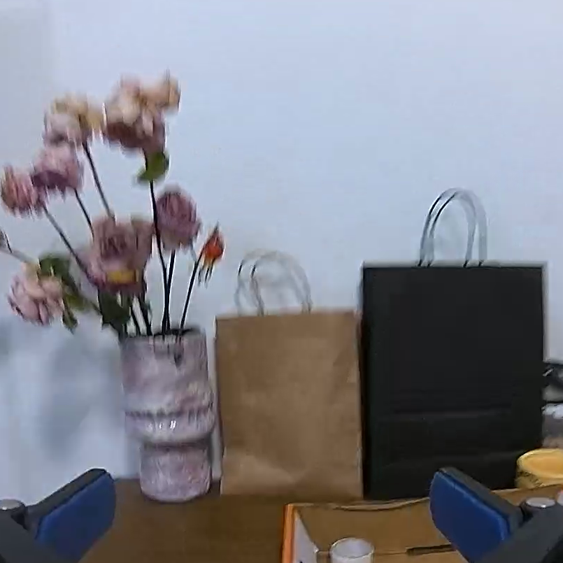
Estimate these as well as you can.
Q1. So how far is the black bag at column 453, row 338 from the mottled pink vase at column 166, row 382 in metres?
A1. 0.390

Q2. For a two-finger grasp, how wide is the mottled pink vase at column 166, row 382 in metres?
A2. 0.127

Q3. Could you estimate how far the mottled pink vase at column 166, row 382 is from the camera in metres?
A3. 0.693

